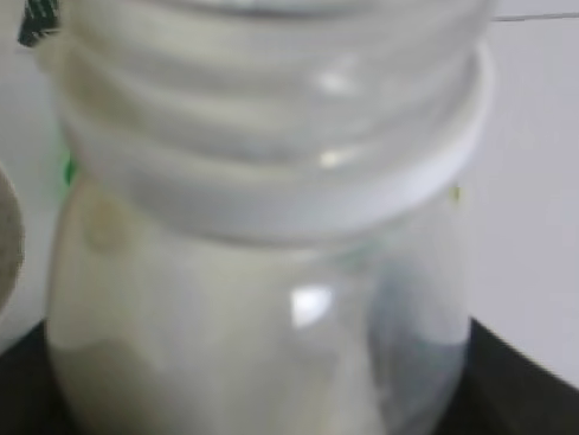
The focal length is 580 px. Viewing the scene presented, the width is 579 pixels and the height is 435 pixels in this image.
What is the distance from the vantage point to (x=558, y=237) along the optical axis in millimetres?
382

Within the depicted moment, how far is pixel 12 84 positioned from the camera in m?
0.323

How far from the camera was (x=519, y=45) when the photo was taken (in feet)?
1.303

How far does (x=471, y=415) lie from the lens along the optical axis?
0.234 ft

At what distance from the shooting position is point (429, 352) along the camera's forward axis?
0.087 metres

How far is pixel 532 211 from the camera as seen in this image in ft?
1.256

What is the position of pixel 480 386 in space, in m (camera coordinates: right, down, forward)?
(0.024, 0.021, 0.077)

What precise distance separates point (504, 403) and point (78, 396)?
0.176ft

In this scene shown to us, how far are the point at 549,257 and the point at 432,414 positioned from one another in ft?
1.085

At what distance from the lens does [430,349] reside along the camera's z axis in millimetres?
87

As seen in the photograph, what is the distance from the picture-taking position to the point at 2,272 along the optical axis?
0.204 m

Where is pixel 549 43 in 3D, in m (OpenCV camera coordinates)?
(0.175, -0.117, 0.396)

